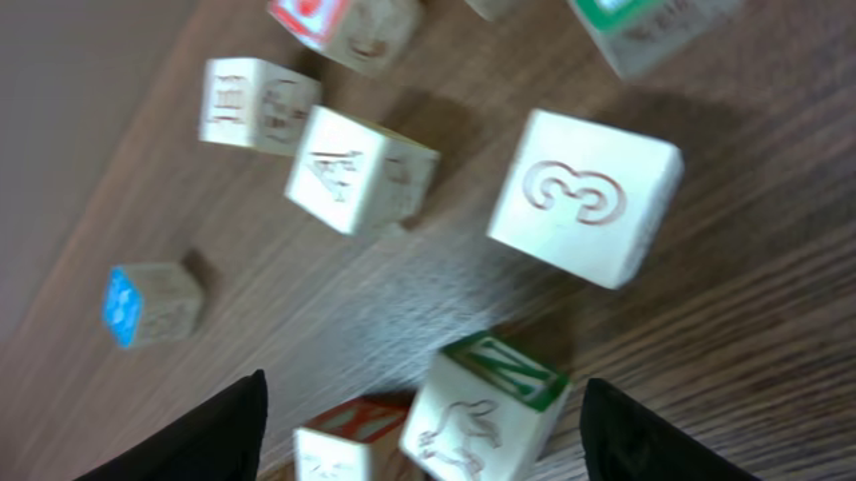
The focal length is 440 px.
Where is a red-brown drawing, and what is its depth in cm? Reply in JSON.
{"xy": [590, 186], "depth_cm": 9.1}
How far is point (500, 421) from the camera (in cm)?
10.4
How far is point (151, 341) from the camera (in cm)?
20.5
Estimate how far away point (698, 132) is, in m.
0.107
